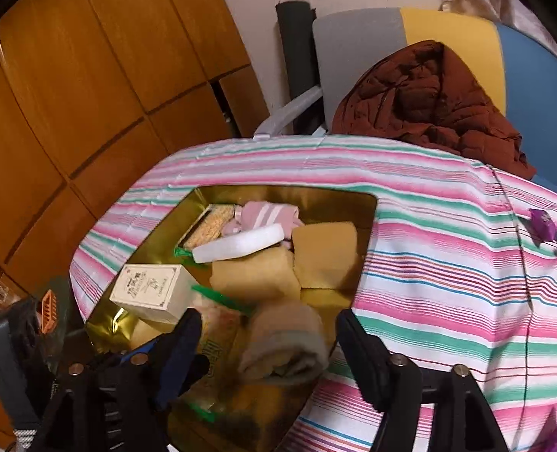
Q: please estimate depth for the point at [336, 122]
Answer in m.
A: 0.752 meters
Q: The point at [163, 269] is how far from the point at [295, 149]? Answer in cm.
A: 33.6 centimeters
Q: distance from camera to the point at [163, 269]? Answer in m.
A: 0.222 meters
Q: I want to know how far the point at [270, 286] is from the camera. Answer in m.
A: 0.192 meters
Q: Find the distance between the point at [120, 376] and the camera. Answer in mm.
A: 54 millimeters
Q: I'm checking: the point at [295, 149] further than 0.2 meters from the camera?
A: Yes
